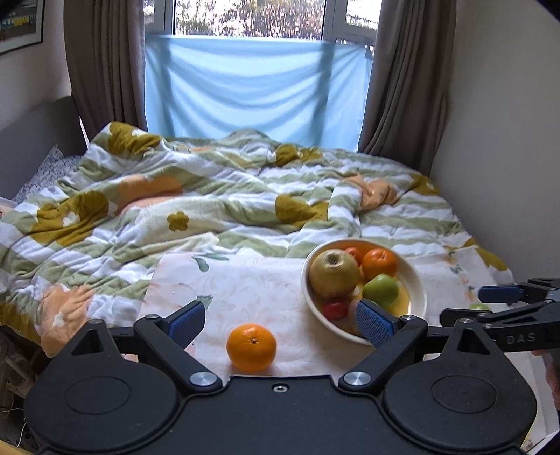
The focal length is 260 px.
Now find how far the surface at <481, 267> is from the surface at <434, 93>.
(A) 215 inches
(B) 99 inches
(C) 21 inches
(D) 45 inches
(D)
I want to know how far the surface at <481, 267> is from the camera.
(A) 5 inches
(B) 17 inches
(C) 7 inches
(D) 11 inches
(B)
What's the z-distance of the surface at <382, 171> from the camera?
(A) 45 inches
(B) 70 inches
(A)
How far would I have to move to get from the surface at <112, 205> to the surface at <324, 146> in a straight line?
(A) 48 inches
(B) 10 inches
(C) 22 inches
(A)
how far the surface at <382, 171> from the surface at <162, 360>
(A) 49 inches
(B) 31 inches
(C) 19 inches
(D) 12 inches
(A)
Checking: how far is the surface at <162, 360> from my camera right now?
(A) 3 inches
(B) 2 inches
(A)
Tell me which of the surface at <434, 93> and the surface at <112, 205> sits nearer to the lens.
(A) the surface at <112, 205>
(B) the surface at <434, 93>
(A)
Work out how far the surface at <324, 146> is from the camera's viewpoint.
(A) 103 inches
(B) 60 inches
(B)
